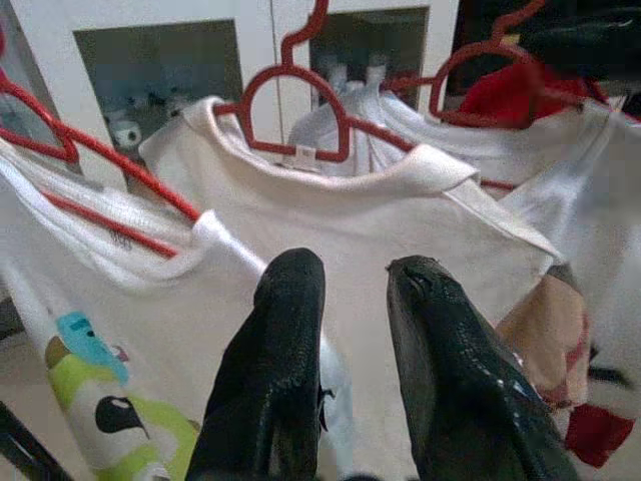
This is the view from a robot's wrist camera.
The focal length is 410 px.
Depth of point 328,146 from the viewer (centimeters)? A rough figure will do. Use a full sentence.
Measured from the camera, point 328,146 is 28cm away.
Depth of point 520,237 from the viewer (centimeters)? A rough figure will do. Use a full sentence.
Measured from the camera, point 520,237 is 23cm away.
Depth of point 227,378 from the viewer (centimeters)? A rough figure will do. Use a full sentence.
Measured from the camera, point 227,378 is 7cm away.
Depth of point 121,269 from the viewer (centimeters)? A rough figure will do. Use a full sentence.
Measured from the camera, point 121,269 is 23cm away.
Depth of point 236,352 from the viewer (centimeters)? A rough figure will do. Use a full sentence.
Measured from the camera, point 236,352 is 7cm away.
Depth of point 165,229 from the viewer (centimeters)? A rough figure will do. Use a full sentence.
Measured from the camera, point 165,229 is 21cm away.
